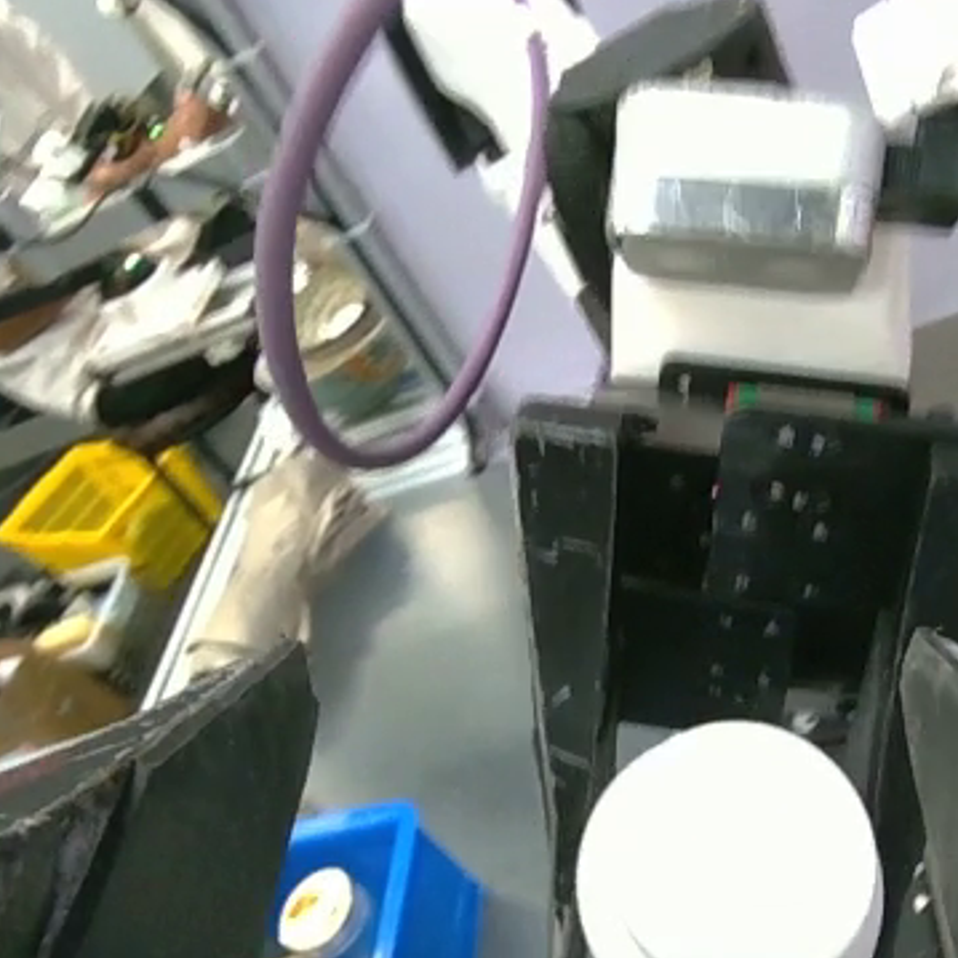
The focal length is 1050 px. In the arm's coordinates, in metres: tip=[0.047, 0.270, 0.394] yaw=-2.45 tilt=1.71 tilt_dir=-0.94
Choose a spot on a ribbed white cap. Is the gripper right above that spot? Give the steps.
Ribbed white cap: at (732, 884)
Where the gripper would land: (661, 741)
Offset right in the picture ≈ 0.008 m
Offset up in the picture ≈ -0.021 m
Picture right, in the arm's axes = (cos(yaw), sin(yaw)) = (cos(-2.45), sin(-2.45)) = (-0.770, -0.638)
Picture up, in the arm's axes = (-sin(yaw), cos(yaw)) = (0.638, -0.770)
Move = offset right × picture right + offset up × picture up = 0.008 × (-0.770, -0.638) + (-0.021) × (0.638, -0.770) = (-0.020, 0.011) m
Target = tip + move = (0.047, 0.270) + (-0.020, 0.011) = (0.027, 0.281) m
Distance to move = √((-0.020)² + 0.011²) = 0.023 m
Lined up (within 0.02 m)? 0.023 ≥ 0.02, so no
